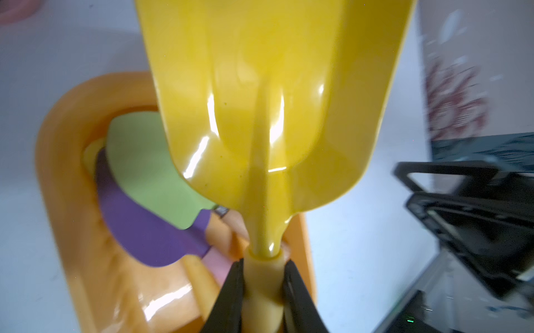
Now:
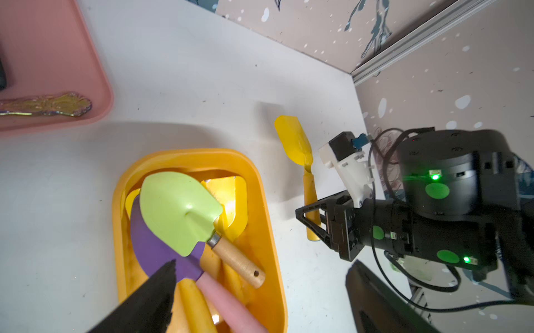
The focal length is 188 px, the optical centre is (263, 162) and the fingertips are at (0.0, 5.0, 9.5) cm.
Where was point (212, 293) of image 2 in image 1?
[222, 272]
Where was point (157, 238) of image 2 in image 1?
[146, 211]
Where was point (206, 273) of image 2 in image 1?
[214, 248]
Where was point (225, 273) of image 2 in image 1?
[239, 247]
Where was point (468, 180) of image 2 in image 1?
out of view
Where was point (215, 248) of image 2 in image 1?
[225, 218]
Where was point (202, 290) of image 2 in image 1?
[210, 270]
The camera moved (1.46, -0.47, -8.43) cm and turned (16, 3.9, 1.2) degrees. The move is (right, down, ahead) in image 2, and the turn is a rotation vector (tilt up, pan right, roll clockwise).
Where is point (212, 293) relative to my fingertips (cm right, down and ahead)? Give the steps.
Match in image 1: (222, 272)
Lens distortion: small
With the camera's turn undone = (222, 272) rotated by (-16, -3.9, -1.2) degrees = (200, 364)
Shift in y = 364 - 293 = 71 px
Pixels from centre = 364 - 162 = 202 px
Depth = (focal length × move down - pixels from centre × move ahead) / shift = (188 × (-0.47) - 202 × (-8.43)) / 71 = (-88.36 - (-1702.86)) / 71 = 1614.5 / 71 = 22.7 cm
Right of the camera ≈ -6.2 cm
Down from the camera ≈ 14.9 cm
Offset = (right, down, depth) - fingertips = (-6.2, 14.9, 22.7) - (0.0, 5.0, 9.5) = (-6.2, 9.9, 13.2) cm
If I closed now, would that point be between the fingertips? no
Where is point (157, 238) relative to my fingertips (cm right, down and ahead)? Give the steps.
Match in image 1: (146, 211)
Lens distortion: small
With the camera's turn undone = (146, 211) rotated by (-16, -3.9, -1.2) degrees = (112, 281)
Shift in x = 112 - 157 = -45 px
Pixels from centre = 112 - 263 = -151 px
Depth = (focal length × move right - pixels from centre × move ahead) / shift = (188 × 1.46 - (-151) × (-8.43)) / (-45) = (274.48 - 1272.93) / (-45) = -998.45 / (-45) = 22.2 cm
Right of the camera ≈ -12.6 cm
Down from the camera ≈ 8.4 cm
Offset = (right, down, depth) - fingertips = (-12.6, 8.4, 22.2) - (0.0, 5.0, 9.5) = (-12.6, 3.4, 12.7) cm
If I closed now, would that point be between the fingertips? no
